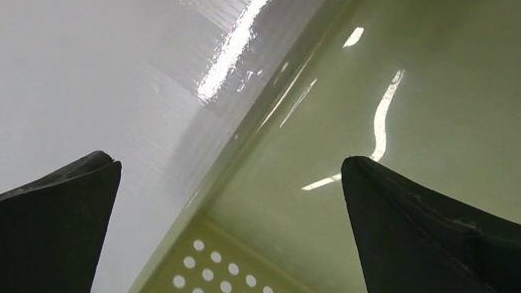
Query: Is it a move to the right to line the TCP up with the green basket seen at 393,78? (Y/N)
Result: Y.
Query: Is the gripper going to be short of the green basket seen at 393,78 even after moving 0.09m in the direction it points? (Y/N)
Result: N.
